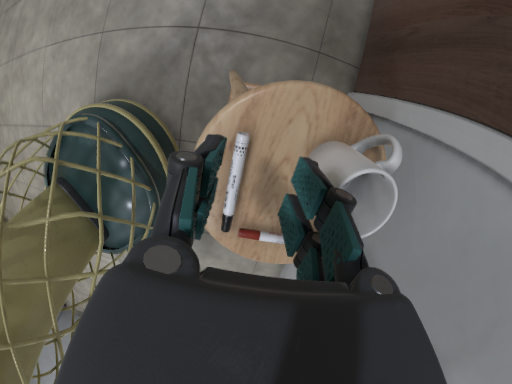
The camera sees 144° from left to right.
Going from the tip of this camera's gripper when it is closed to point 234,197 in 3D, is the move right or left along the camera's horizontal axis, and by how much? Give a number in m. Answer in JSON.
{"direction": "left", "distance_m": 0.026}

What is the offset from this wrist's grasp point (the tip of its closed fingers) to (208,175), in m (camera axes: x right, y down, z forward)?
(-0.021, -0.007, -0.037)

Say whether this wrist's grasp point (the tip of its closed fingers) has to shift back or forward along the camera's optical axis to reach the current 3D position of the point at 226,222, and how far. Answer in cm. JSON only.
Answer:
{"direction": "forward", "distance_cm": 14.4}

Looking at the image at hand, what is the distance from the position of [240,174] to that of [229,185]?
20 millimetres

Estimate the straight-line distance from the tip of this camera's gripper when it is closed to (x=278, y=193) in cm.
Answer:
14.7

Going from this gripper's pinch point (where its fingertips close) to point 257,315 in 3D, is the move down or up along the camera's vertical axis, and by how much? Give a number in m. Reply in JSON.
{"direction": "down", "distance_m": 0.022}

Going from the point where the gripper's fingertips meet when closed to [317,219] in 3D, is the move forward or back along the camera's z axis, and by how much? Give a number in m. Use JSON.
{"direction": "back", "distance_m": 0.029}

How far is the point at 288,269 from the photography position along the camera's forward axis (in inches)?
36.67

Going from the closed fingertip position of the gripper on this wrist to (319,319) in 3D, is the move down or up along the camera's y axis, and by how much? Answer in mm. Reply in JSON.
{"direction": "down", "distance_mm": 25}

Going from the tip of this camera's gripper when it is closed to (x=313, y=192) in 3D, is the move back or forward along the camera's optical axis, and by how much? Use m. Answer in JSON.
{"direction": "back", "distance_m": 0.025}

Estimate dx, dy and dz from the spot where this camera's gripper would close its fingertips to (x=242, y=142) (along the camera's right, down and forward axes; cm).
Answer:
(-1.4, -5.4, 9.0)

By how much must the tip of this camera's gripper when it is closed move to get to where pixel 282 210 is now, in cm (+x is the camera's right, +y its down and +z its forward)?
(2.0, 1.5, 2.0)

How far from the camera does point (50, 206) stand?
21.9 centimetres

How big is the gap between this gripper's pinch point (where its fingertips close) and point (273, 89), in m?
0.136

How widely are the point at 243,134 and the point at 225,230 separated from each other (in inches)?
5.33

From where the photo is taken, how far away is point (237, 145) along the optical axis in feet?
0.729

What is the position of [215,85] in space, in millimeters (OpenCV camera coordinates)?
(-131, -344, 586)

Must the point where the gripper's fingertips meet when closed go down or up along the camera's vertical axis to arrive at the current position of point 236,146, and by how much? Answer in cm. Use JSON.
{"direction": "up", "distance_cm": 5.0}

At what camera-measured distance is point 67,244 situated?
0.410 m
